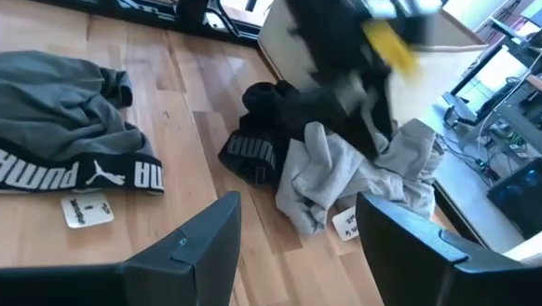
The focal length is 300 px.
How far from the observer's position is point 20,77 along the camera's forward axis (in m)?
0.310

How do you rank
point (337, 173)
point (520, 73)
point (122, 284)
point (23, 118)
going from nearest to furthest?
point (122, 284)
point (23, 118)
point (337, 173)
point (520, 73)

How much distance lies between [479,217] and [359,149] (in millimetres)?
2600

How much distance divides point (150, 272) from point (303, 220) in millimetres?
329

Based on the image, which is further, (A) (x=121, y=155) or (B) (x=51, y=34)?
(B) (x=51, y=34)

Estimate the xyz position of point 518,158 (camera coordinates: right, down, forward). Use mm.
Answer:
(2292, 47, 2729)

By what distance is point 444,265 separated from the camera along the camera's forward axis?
0.060m

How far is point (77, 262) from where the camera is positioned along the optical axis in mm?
254

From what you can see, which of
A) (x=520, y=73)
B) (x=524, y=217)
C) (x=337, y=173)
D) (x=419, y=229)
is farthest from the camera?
(x=520, y=73)

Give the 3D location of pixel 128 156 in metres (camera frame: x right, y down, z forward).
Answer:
(-0.143, 0.003, 0.304)

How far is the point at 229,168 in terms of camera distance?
0.394 meters

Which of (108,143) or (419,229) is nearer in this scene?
(419,229)

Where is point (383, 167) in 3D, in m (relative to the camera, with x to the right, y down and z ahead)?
(0.161, 0.021, 0.429)

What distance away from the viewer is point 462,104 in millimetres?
3537

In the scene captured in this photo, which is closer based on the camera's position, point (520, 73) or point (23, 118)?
point (23, 118)

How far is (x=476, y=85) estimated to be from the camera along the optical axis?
3556 millimetres

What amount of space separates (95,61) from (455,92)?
13.818ft

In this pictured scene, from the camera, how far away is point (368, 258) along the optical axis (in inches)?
3.70

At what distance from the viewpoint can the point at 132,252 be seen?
0.911ft

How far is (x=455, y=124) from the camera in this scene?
3354 mm

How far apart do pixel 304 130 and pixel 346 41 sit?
176mm

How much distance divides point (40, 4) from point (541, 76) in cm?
352.2

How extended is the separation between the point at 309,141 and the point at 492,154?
3427 millimetres
